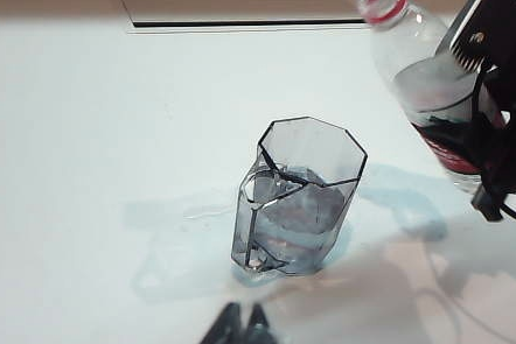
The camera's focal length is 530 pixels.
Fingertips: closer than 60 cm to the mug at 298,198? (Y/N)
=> Y
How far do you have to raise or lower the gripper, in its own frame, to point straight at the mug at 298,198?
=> down by 14.3 cm
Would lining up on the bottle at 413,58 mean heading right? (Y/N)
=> Y
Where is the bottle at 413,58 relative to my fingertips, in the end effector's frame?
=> right by 8.7 cm, down by 6.4 cm, forward by 26.9 cm
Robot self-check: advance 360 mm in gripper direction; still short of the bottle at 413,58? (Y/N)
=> N
